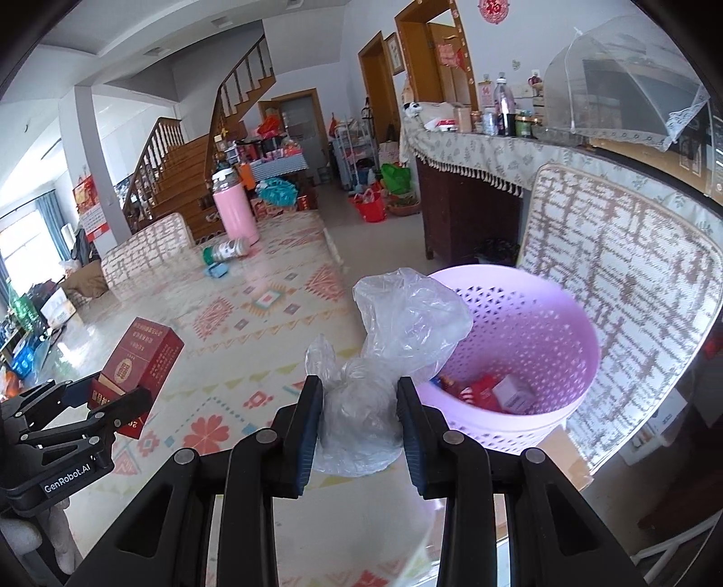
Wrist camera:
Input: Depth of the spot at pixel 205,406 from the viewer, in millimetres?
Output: about 243 millimetres
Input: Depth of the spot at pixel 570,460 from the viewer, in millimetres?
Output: about 303 millimetres
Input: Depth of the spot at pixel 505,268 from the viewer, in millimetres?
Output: about 301 millimetres
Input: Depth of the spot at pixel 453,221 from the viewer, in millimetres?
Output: about 1387 millimetres
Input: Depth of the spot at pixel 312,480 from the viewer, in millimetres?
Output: about 172 millimetres
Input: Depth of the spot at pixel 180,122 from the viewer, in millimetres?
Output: about 3548 millimetres
